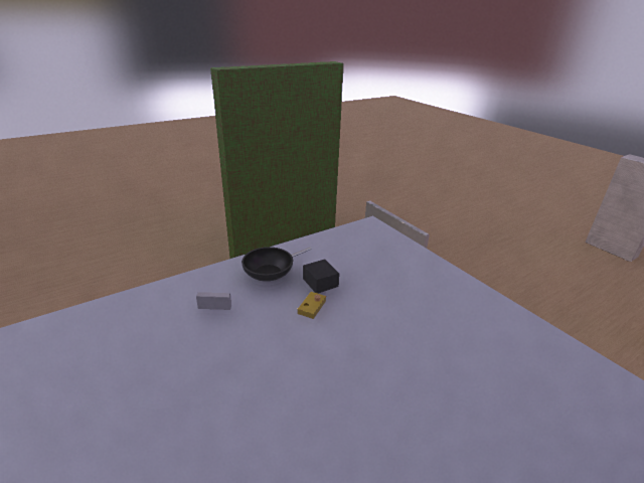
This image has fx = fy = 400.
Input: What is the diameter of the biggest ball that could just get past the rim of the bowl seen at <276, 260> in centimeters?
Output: 10.5
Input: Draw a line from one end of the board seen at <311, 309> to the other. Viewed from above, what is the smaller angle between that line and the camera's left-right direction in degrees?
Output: 66
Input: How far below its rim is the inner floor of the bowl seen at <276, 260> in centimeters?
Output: 3.2
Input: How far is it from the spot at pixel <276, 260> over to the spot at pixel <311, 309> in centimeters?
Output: 19.7
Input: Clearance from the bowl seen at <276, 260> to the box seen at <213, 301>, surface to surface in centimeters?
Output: 7.5
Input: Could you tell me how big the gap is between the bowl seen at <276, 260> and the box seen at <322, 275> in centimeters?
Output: 2.5
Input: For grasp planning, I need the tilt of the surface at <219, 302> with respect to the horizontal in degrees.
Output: 89
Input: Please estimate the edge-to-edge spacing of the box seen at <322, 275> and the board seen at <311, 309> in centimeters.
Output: 1.1
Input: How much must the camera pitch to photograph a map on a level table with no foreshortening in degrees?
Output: 59
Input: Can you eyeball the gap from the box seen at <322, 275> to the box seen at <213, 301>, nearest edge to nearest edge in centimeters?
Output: 16.9
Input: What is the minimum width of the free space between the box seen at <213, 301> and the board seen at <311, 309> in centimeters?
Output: 13.4
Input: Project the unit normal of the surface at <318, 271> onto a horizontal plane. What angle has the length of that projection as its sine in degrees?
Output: 1
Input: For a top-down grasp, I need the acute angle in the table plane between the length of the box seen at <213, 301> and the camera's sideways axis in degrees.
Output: 1
